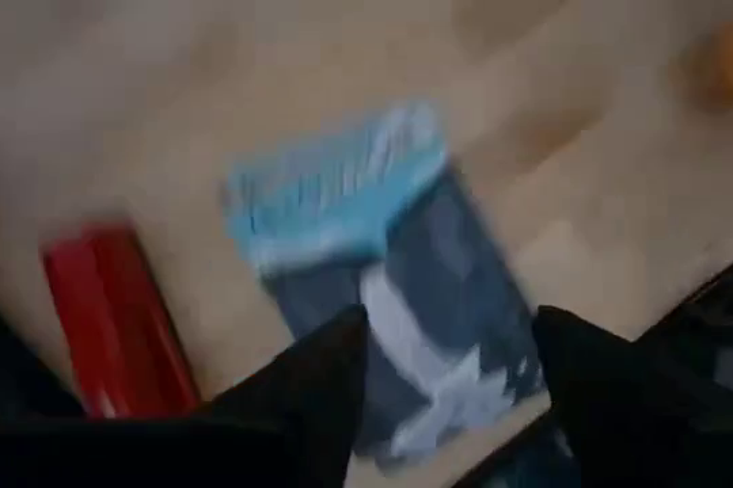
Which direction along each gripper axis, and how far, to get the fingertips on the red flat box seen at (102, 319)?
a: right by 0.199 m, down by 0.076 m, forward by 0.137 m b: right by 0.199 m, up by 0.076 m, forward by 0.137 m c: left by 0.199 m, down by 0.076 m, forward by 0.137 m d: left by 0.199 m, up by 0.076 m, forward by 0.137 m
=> c
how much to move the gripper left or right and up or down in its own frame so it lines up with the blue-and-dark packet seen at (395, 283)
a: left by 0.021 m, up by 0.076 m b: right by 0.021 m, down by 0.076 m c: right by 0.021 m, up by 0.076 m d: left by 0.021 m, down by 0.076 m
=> d
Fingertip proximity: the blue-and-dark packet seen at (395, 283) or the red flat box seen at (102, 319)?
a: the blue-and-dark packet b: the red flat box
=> a
